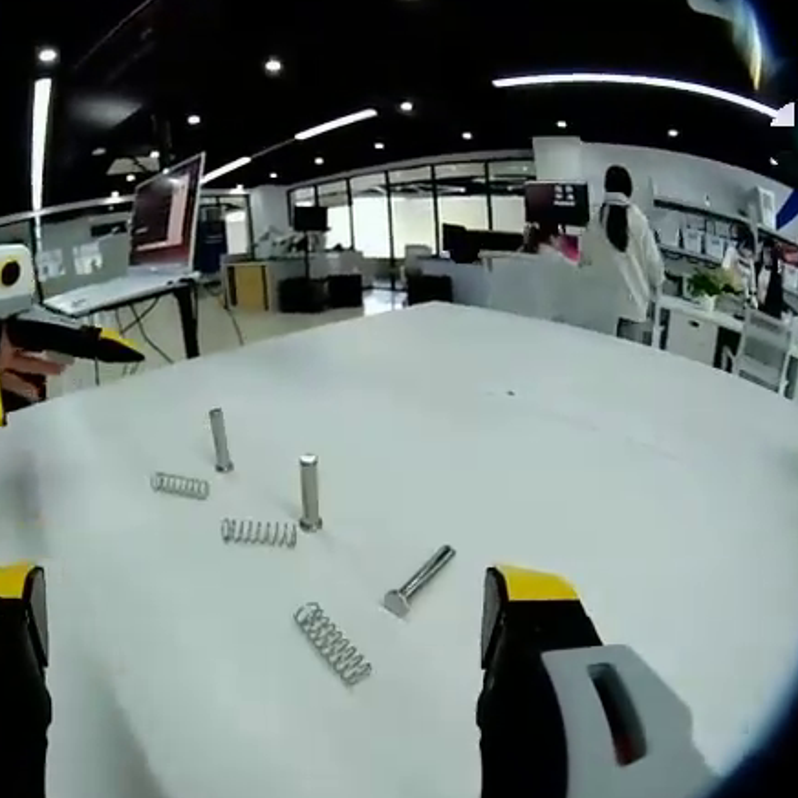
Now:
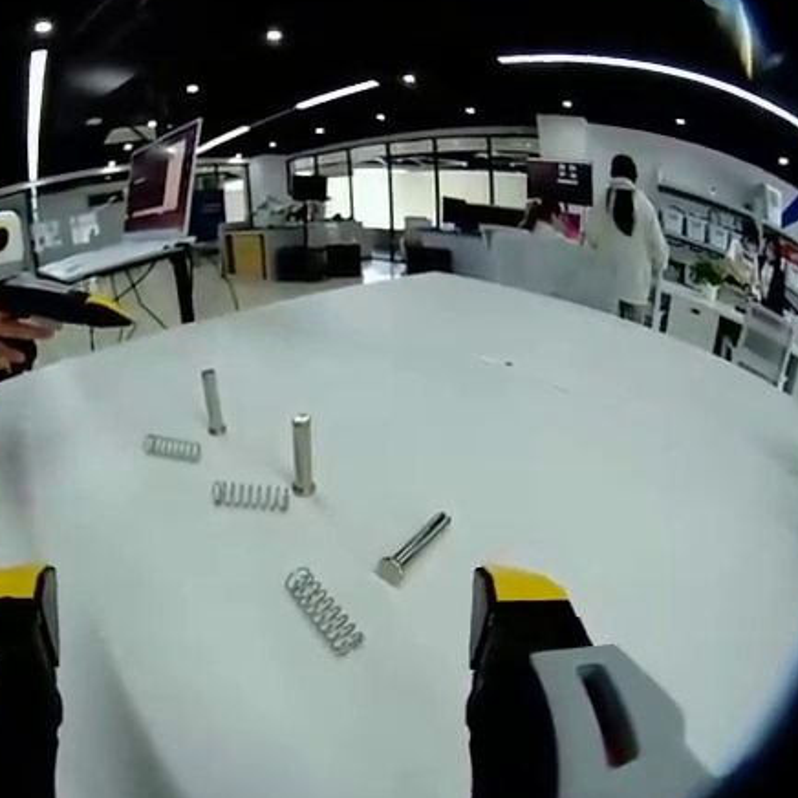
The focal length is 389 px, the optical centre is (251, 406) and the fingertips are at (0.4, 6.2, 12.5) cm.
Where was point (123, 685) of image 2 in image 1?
[127, 711]
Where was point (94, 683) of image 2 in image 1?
[95, 709]
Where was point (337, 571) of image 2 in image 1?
[344, 605]
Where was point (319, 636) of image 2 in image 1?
[328, 667]
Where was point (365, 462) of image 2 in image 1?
[370, 497]
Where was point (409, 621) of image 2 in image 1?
[415, 651]
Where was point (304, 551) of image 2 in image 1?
[313, 586]
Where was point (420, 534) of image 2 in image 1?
[425, 567]
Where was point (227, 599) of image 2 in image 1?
[238, 633]
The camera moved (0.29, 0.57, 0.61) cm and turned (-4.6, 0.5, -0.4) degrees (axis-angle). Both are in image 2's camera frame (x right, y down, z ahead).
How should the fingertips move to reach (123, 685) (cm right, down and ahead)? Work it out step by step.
Same point in image 1: (127, 711)
Lens distortion: too large to triangulate
Depth by eye ≈ 14.1 cm
Right of the camera ≈ -6.0 cm
Down from the camera ≈ 13.2 cm
From the fingertips = (right, down, depth) - fingertips = (-6.0, 13.2, 14.1) - (0.4, 6.2, 12.5) = (-6.4, 7.0, 1.6) cm
If I closed now, would that point be between the fingertips? no
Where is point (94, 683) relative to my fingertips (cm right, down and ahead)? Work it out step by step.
Same point in image 1: (95, 709)
Lens distortion: too large to triangulate
Depth by eye ≈ 14.0 cm
Right of the camera ≈ -7.5 cm
Down from the camera ≈ 13.3 cm
From the fingertips = (right, down, depth) - fingertips = (-7.5, 13.3, 14.0) - (0.4, 6.2, 12.5) = (-7.9, 7.1, 1.5) cm
If I closed now, would that point be between the fingertips? no
